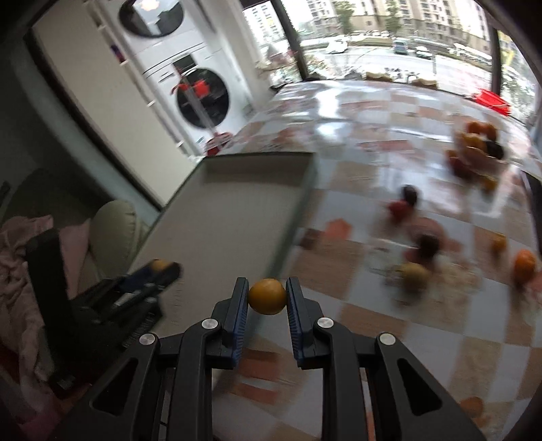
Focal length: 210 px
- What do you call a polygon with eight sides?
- An octagon
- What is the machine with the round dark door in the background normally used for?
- Washing or drying clothes
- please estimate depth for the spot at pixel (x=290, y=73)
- It's about 142.6 cm away.
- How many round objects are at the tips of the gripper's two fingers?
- There is one round object at the fingertips.
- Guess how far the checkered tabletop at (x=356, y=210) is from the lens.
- It's 22.2 cm away.
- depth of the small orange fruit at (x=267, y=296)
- Roughly 10.5 cm from the viewpoint.
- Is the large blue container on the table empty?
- The large container on the table is white, not blue, and it looks empty.
